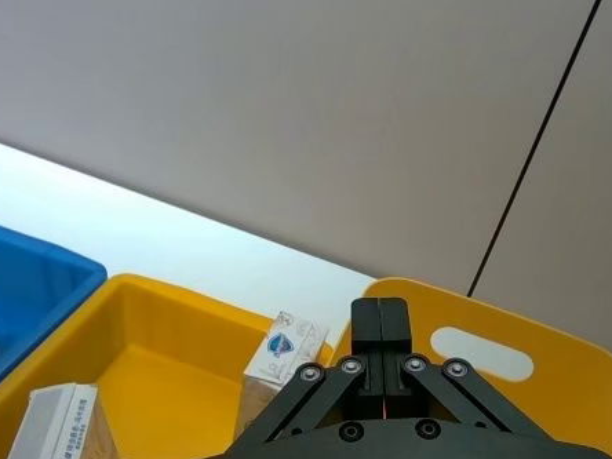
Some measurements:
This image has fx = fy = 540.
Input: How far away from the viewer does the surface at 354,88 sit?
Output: about 49.2cm
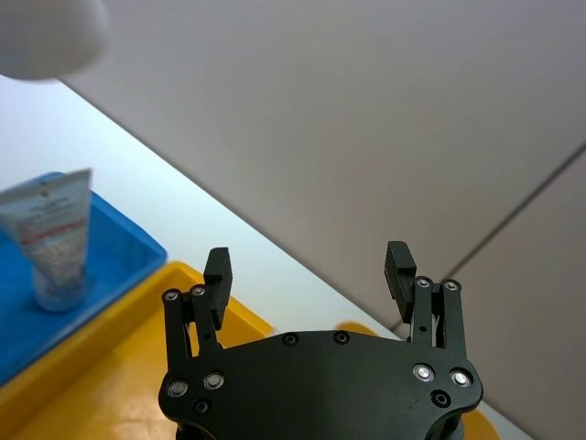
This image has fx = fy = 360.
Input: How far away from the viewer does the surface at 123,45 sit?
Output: about 56.9cm
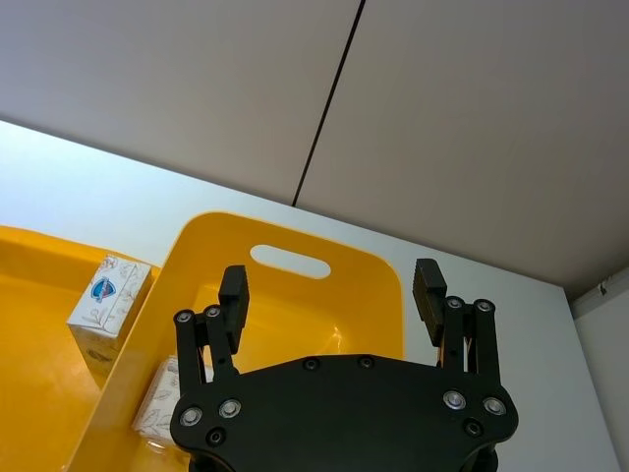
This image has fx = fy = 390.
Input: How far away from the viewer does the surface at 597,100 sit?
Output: about 37.4cm
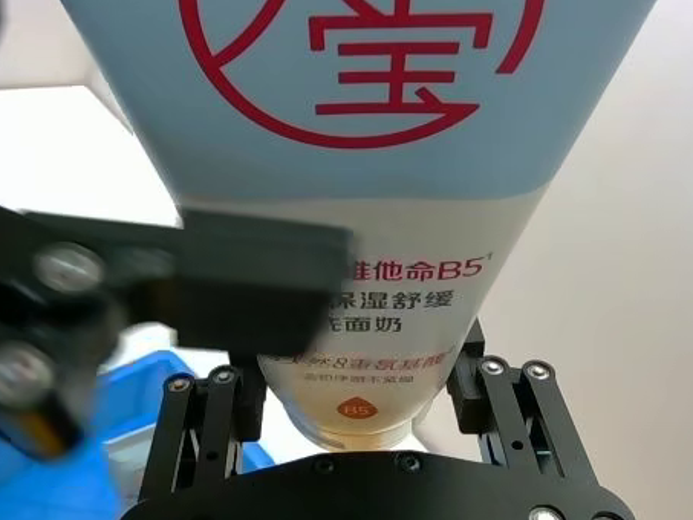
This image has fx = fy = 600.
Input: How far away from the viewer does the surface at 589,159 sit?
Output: about 42.5cm
